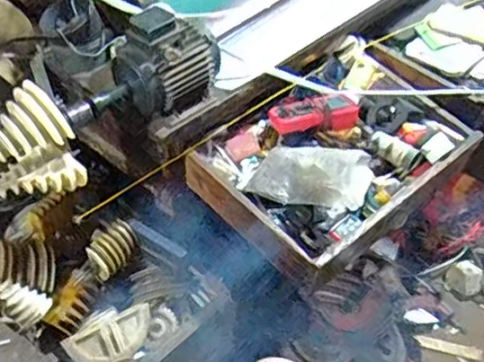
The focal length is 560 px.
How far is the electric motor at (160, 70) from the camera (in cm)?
98.8
